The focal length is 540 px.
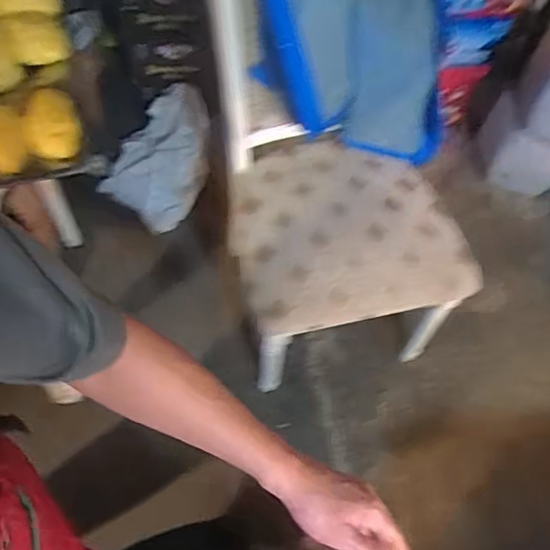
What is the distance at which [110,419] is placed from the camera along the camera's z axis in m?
1.371

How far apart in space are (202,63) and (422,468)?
135.5cm

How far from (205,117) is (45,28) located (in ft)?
2.901

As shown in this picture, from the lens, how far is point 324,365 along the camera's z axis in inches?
62.27

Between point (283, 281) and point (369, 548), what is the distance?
664mm

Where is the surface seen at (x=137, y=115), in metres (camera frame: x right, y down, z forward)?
(-0.464, -0.536, 1.831)

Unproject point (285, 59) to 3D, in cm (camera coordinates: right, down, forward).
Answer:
(2.0, -40.9, 103.6)

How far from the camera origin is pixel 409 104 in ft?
3.823

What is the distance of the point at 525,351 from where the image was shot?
1.635m

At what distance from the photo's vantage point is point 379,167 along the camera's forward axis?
129.9 centimetres

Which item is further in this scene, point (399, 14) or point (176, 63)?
point (176, 63)

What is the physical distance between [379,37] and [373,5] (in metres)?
0.061

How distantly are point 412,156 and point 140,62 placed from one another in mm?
946

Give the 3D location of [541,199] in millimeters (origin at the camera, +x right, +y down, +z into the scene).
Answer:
(919, -259, 1874)

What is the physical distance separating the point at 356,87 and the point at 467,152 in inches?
36.15

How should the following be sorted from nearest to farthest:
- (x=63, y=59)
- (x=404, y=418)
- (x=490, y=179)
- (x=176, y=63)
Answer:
(x=63, y=59)
(x=404, y=418)
(x=176, y=63)
(x=490, y=179)

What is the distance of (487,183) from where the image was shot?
1.904m

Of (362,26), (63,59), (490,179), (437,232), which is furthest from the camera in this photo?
(490,179)

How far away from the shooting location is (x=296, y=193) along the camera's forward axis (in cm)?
125.0

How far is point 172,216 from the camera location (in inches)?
68.96

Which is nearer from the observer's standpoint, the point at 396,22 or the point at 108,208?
the point at 396,22

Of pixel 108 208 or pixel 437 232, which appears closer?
pixel 437 232

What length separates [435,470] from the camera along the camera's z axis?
144.0cm
